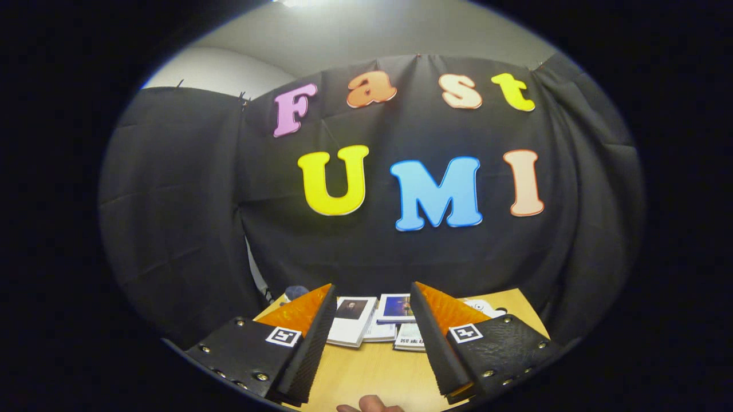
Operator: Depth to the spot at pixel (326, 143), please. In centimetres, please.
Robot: Its depth is about 81.3cm.
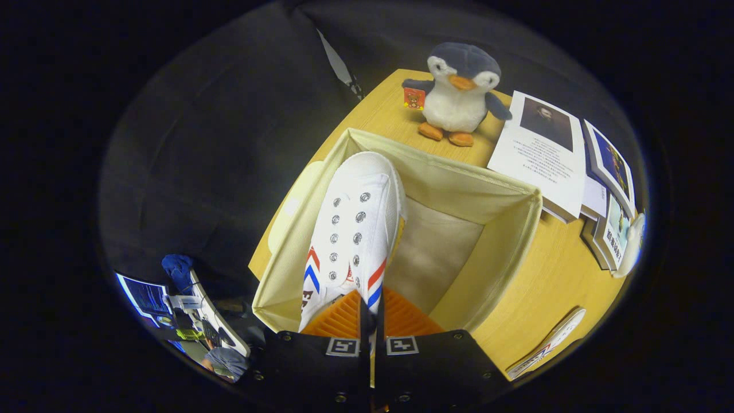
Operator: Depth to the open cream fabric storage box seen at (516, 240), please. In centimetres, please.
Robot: Its depth is about 12.6cm.
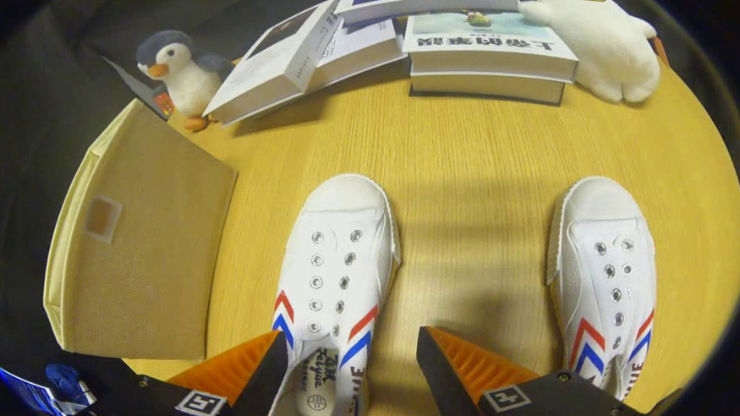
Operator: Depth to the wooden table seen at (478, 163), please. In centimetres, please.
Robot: Its depth is about 23.5cm.
